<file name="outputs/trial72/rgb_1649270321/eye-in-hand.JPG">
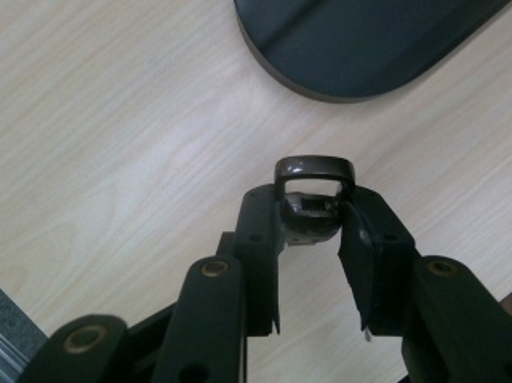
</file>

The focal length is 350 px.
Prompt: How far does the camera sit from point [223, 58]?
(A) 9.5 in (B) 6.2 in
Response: (A)

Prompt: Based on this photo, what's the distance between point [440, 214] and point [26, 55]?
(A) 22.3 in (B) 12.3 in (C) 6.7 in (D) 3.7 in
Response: (B)

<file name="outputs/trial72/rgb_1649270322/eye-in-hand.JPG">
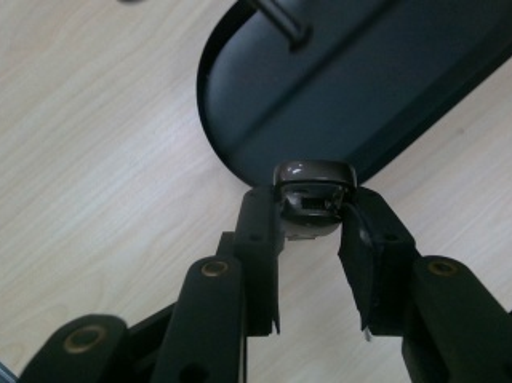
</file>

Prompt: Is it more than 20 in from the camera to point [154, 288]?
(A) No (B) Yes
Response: (A)

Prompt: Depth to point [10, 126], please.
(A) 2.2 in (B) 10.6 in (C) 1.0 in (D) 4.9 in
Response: (B)

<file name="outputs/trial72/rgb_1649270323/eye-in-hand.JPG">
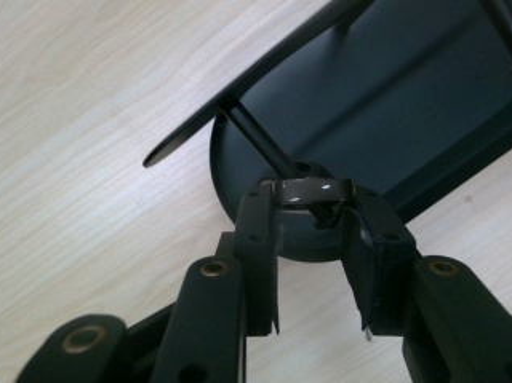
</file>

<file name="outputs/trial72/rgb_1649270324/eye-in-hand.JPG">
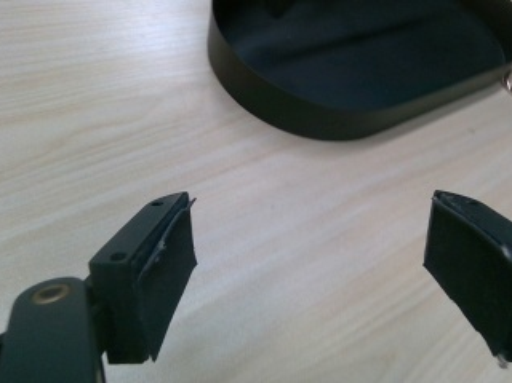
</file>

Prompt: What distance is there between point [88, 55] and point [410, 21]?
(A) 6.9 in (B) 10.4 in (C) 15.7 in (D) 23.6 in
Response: (B)

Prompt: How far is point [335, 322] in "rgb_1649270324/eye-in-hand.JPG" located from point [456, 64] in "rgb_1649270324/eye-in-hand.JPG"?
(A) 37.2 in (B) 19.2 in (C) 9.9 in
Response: (C)

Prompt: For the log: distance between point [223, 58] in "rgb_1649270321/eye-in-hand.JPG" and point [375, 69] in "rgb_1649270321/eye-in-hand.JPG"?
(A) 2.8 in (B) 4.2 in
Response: (B)

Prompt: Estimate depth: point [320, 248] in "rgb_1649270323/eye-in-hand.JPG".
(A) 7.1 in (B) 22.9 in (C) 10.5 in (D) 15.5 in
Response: (C)

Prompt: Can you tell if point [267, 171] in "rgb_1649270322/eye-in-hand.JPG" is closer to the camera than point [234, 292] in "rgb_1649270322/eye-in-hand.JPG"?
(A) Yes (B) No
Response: (B)

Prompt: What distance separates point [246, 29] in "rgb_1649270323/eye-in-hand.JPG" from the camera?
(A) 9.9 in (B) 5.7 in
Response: (A)

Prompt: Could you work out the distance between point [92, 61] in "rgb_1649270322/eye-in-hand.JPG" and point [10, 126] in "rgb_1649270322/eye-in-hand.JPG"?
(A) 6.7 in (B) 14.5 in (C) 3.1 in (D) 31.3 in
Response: (C)

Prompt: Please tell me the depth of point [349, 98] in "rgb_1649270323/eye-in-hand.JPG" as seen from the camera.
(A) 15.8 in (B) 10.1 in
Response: (B)

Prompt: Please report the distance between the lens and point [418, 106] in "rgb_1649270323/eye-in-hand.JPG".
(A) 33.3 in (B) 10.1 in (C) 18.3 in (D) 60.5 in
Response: (B)

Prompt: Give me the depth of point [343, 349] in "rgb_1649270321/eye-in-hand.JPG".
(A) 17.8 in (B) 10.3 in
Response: (B)

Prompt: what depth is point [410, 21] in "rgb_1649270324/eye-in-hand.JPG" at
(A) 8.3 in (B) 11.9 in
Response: (B)

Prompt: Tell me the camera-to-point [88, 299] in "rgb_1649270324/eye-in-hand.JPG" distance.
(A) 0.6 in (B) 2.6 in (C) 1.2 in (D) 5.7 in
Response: (B)

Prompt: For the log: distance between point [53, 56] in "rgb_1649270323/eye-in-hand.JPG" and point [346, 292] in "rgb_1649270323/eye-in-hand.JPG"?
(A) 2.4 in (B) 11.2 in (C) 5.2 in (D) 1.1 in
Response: (B)

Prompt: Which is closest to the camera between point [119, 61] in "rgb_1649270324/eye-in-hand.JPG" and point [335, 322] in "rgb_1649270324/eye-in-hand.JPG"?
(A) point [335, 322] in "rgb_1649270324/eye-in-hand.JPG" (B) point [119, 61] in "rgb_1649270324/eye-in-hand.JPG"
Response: (A)

